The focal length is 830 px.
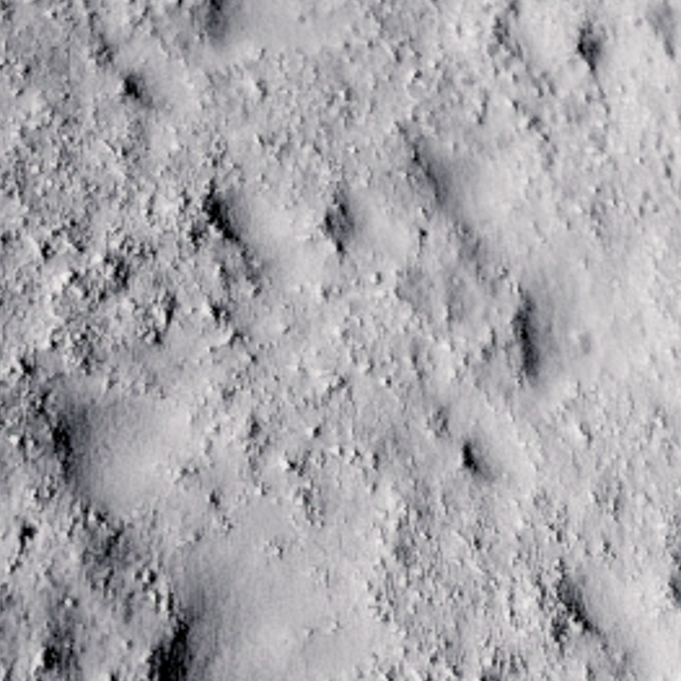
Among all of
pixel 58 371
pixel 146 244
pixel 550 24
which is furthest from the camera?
pixel 550 24

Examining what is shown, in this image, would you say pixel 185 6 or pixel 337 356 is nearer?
pixel 337 356

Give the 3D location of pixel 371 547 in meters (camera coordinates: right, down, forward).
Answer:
(0.22, 1.52, 5.95)

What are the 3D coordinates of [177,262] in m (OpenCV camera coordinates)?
(-1.26, -0.58, 6.41)

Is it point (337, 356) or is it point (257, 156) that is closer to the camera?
point (337, 356)

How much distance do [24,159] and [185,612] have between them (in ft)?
11.7

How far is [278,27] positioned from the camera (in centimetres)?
789

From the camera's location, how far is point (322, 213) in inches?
280

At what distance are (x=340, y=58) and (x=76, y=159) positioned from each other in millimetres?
2846

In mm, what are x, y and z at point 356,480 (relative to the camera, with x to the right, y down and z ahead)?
(110, 1056, 6140)

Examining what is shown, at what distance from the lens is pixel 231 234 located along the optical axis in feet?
22.0

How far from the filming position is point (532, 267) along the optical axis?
7677 millimetres

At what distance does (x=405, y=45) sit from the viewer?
842cm

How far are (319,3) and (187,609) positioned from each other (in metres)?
5.86

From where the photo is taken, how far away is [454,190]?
779 cm

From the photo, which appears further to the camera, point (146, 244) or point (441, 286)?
point (441, 286)

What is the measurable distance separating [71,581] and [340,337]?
2.74 m

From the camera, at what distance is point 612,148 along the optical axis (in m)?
8.72

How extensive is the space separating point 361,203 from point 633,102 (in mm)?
3766

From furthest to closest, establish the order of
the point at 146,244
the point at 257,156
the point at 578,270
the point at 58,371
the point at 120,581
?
the point at 578,270 > the point at 257,156 > the point at 146,244 > the point at 58,371 > the point at 120,581

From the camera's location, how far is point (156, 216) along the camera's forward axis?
6.52 meters

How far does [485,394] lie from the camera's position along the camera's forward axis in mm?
6902

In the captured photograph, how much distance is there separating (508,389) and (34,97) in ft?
14.8
